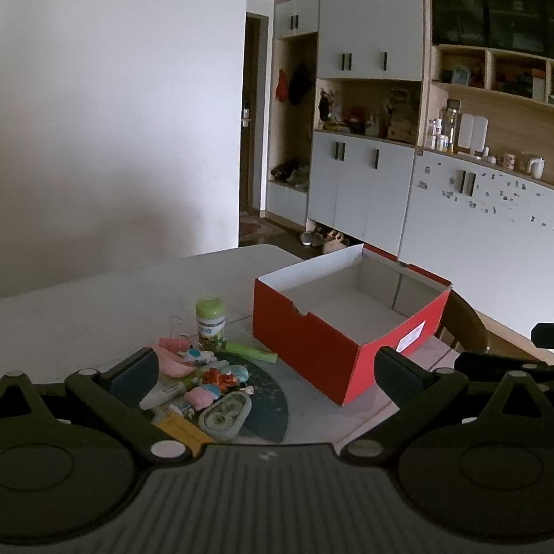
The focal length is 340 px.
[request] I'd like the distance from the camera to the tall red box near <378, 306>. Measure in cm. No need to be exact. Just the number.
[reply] 65
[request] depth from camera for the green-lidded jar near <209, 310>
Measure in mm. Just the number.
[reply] 482
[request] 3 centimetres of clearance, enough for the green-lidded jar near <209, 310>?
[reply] No
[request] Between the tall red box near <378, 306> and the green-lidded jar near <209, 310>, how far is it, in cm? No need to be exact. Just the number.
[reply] 35
